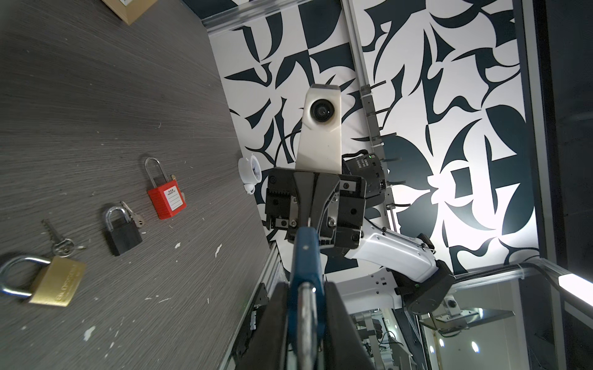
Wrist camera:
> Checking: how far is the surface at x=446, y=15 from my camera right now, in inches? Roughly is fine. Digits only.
25
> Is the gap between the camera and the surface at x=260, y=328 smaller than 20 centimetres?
Yes
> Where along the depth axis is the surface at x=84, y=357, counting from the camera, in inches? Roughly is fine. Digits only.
8
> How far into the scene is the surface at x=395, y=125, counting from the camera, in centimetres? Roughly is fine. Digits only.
70
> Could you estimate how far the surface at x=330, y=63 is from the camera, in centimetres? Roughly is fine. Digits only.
69
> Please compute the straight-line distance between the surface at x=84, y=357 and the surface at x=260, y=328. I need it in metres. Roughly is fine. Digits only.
0.25
